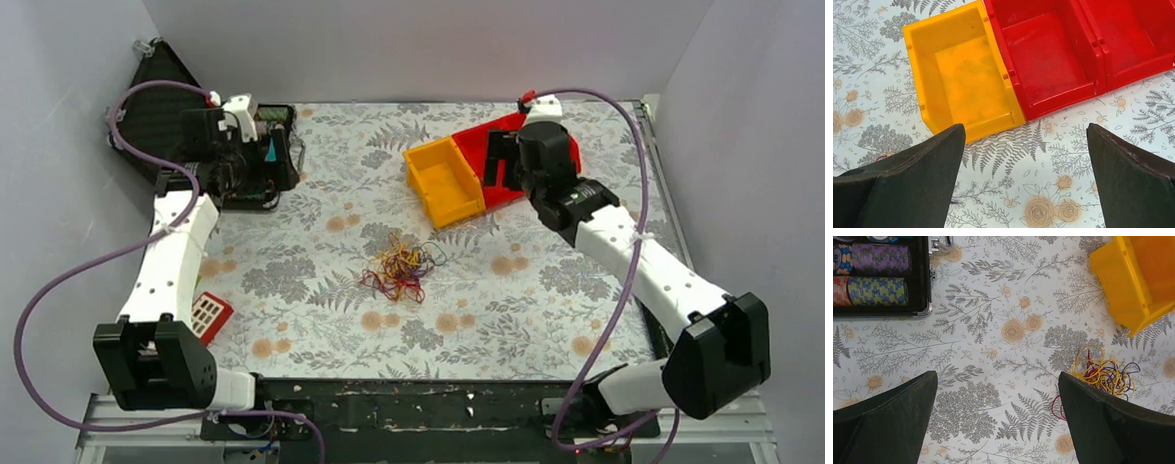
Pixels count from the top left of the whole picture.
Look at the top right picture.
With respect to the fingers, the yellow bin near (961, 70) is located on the left.
